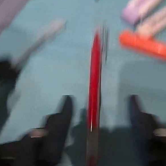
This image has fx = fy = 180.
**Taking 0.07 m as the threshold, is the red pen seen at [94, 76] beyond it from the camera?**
yes

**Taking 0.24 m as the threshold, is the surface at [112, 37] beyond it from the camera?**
no

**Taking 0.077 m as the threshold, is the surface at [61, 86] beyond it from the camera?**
yes

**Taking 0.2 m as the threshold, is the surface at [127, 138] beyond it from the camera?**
no

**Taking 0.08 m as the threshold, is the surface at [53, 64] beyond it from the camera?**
yes

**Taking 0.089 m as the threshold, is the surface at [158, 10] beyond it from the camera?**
yes

